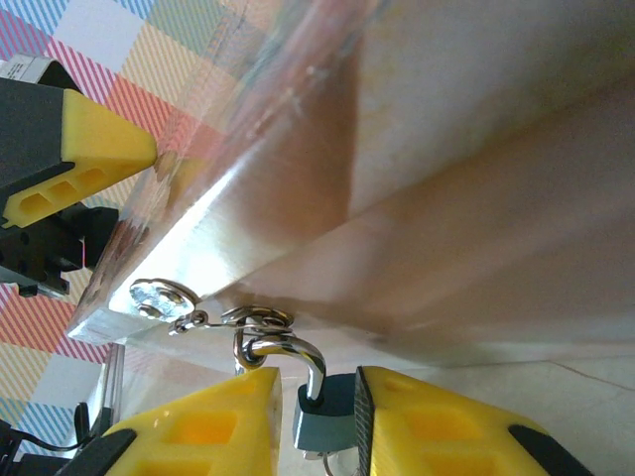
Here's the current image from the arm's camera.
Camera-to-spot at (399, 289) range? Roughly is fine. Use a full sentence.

The camera's distance to the spot at (399, 289) comes out to 3 inches.

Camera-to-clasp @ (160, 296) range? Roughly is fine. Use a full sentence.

The camera's distance to the clasp @ (160, 296) comes out to 3 inches.

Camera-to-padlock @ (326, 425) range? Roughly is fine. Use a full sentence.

The camera's distance to the padlock @ (326, 425) comes out to 4 inches.

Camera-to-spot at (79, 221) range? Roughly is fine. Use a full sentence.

The camera's distance to the spot at (79, 221) comes out to 10 inches.

